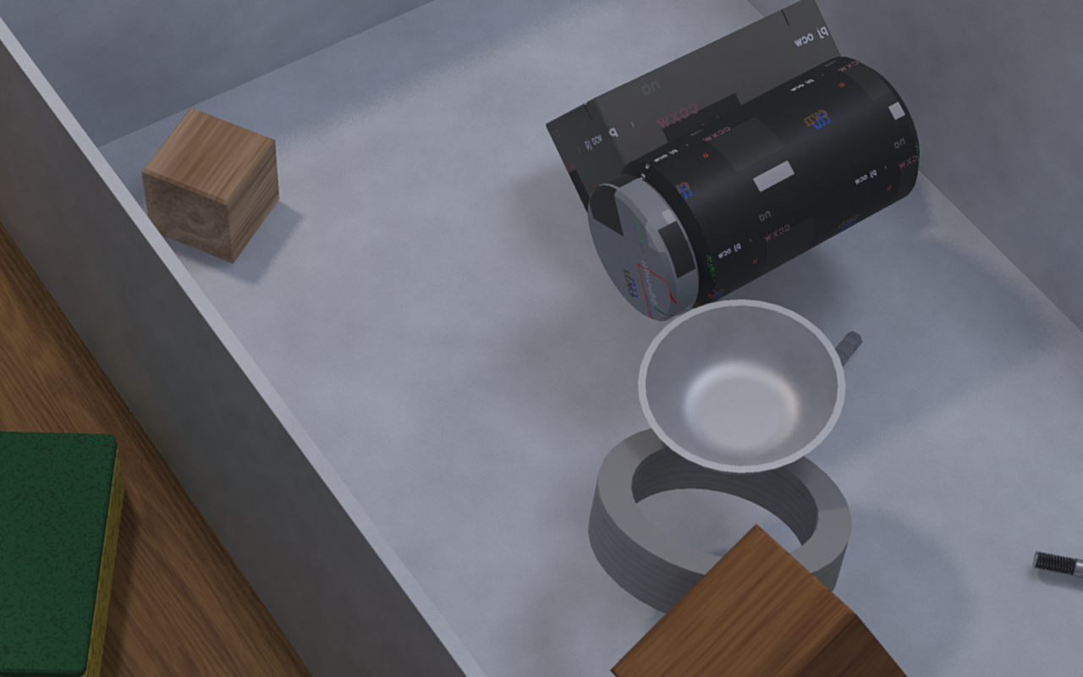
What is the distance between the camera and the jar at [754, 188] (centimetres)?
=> 93.3
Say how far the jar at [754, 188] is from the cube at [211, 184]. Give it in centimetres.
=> 25.2
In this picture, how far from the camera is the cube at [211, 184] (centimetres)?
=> 100.9
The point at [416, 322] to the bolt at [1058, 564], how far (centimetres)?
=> 30.7
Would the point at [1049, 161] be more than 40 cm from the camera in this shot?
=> yes
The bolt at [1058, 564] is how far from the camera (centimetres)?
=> 94.8
